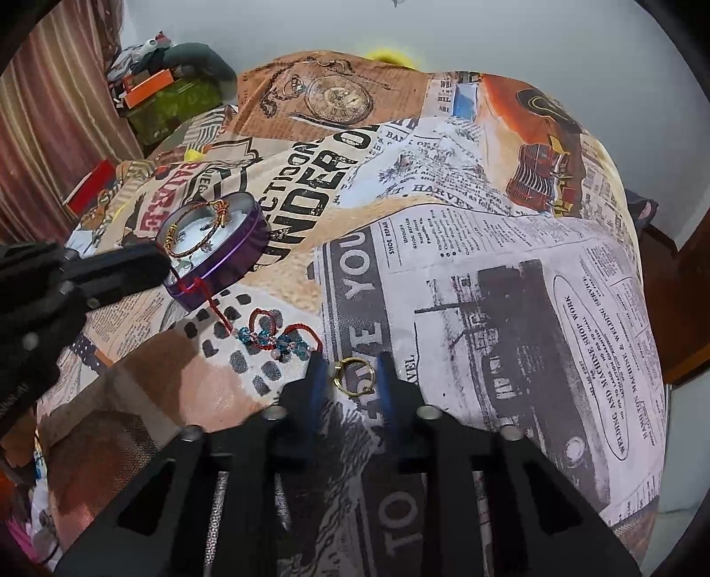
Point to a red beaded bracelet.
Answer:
(270, 337)

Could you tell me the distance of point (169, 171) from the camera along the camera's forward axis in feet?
0.96

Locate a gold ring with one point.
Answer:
(354, 376)

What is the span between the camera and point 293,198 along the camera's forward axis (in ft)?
0.77

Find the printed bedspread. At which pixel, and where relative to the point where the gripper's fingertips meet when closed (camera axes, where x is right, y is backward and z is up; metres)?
(510, 274), offset (0.101, -0.018, 0.048)

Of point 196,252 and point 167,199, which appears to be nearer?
point 196,252

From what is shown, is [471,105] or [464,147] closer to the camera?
[464,147]

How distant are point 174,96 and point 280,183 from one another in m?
1.47

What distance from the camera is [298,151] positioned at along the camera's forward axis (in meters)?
0.26

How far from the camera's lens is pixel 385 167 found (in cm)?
24.0

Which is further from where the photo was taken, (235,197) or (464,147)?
(464,147)

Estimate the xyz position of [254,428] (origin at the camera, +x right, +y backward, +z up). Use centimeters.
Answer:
(-2.7, -7.1, -4.0)

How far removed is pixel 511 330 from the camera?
0.13m

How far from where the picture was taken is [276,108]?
408mm

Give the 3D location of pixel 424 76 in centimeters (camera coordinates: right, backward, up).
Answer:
(19.3, -49.3, 53.1)

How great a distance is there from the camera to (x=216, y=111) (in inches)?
30.90

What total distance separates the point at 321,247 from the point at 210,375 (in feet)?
0.30

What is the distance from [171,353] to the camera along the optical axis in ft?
0.42

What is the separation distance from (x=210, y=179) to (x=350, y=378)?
0.911 ft

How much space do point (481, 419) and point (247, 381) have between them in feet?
0.37
